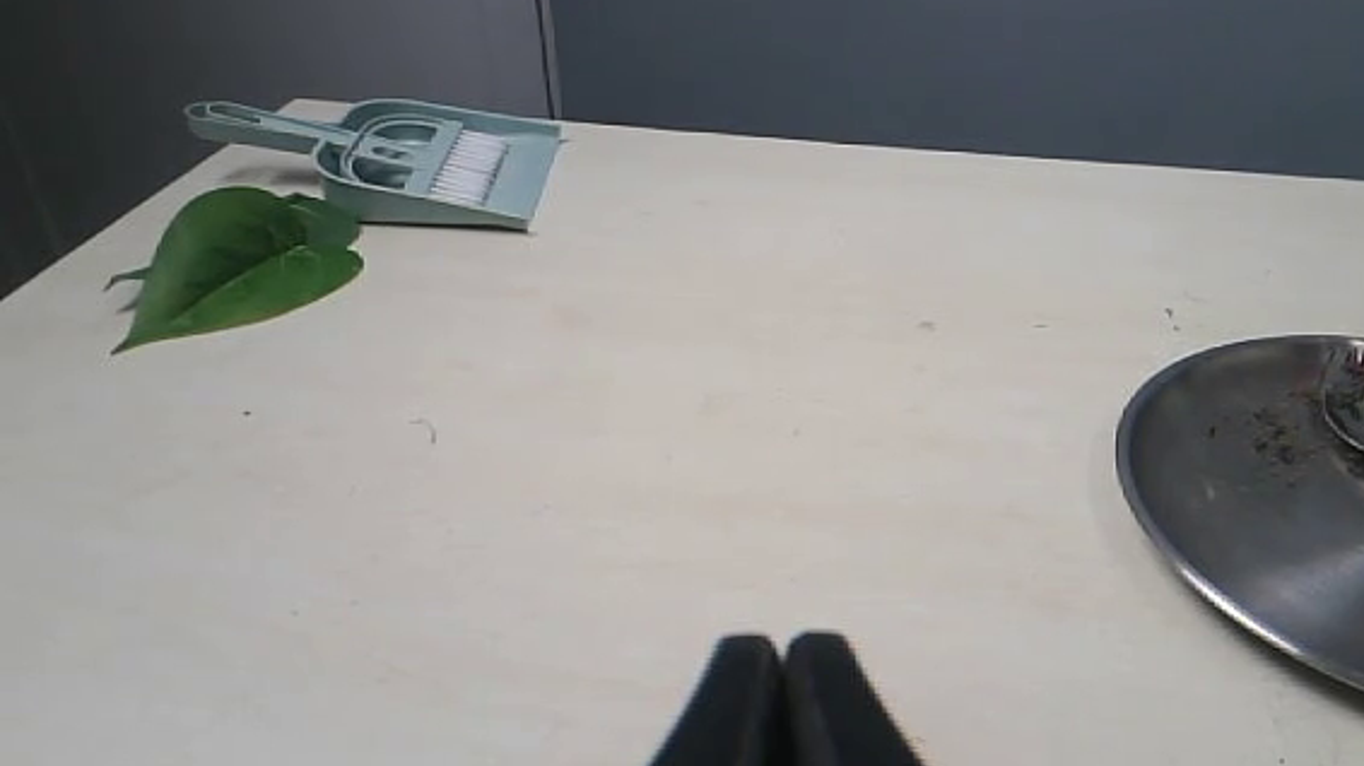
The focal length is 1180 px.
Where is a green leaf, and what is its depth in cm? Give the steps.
Location: (328, 222)
Edge pixels: (297, 216), (356, 236)
Apparent span = √((356 − 297)² + (236 − 216)²) = 62 px
Real span ≈ 2.9 cm
Depth = focal length × real span ÷ apparent span = 1180 × 2.9 ÷ 62 = 55.2 cm
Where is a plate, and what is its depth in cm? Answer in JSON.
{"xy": [1283, 523], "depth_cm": 40.4}
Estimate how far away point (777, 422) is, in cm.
45.9
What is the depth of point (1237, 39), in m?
0.869
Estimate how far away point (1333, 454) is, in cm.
43.4
